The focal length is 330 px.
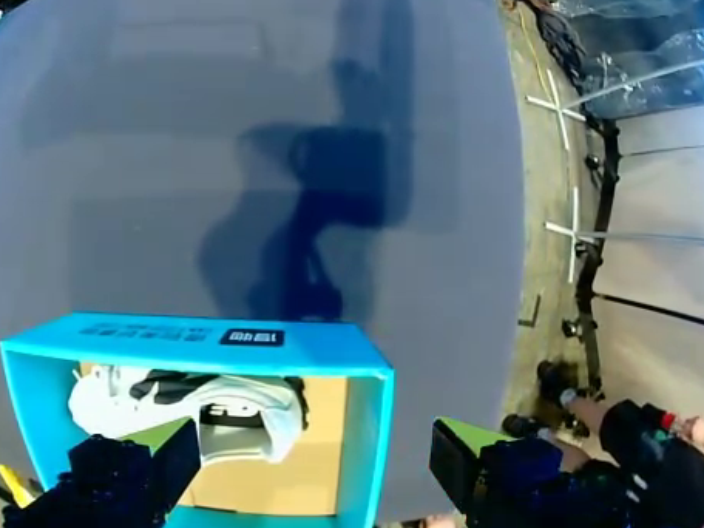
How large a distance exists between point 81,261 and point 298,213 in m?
0.282

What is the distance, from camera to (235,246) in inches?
13.40

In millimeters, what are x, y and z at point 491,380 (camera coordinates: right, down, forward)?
(201, 158, 410)

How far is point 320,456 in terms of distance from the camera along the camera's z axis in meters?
0.366

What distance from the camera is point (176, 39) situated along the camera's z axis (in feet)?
1.018

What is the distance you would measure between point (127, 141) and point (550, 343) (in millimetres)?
1741

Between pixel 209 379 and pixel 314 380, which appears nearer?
pixel 209 379

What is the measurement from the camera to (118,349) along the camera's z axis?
8.11 inches

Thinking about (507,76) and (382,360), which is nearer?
(382,360)

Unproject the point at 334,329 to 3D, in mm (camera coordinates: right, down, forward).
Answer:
(-18, 67, 331)

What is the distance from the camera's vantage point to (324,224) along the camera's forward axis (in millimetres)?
358

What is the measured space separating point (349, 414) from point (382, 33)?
487 mm

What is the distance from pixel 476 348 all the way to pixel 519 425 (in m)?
1.304

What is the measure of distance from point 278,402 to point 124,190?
0.982 ft

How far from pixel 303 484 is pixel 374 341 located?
0.221 meters

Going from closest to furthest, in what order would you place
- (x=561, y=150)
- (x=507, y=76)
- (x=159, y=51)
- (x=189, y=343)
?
(x=189, y=343) < (x=159, y=51) < (x=507, y=76) < (x=561, y=150)

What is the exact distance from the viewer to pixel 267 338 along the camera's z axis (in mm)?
278

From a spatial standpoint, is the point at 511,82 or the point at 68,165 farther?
the point at 511,82

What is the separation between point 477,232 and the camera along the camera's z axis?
39.3cm

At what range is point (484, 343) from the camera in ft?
1.325

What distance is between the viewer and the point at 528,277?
1329 millimetres

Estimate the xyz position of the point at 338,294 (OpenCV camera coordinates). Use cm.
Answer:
(-1.5, 3.4, 36.4)

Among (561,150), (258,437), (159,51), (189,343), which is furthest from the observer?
(561,150)
